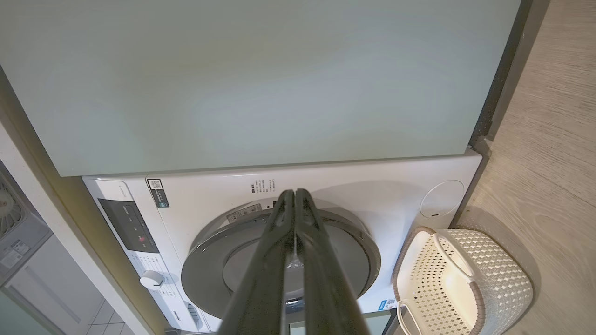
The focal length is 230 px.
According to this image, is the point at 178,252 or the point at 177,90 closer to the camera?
the point at 177,90

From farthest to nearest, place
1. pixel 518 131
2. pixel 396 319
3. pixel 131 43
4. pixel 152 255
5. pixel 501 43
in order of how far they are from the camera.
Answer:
pixel 396 319 → pixel 152 255 → pixel 518 131 → pixel 501 43 → pixel 131 43

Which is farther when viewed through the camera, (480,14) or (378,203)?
(378,203)

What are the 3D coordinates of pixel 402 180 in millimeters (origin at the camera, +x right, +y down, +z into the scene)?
(223, 30, 472)

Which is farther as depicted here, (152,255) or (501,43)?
(152,255)

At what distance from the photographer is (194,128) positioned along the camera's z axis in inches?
14.42

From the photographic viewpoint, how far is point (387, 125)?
40.6 cm

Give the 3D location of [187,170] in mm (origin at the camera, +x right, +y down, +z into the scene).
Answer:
(-195, 9, 410)

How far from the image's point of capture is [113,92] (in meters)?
0.33

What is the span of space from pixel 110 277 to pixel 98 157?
0.30 m

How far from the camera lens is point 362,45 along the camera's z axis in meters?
0.34

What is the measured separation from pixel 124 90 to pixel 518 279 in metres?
0.73

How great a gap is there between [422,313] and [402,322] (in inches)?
2.43

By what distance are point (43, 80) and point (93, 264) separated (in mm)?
364

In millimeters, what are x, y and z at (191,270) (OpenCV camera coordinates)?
(-220, 222, 479)

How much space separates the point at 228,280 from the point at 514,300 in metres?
0.59

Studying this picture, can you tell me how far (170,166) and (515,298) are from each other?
0.64 metres

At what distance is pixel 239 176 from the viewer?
416 mm

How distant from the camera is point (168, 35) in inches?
11.85

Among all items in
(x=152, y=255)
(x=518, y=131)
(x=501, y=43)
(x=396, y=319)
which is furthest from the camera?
(x=396, y=319)

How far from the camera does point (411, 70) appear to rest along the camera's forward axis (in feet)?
1.19

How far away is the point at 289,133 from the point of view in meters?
0.39

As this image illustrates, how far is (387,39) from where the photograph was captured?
1.102 feet
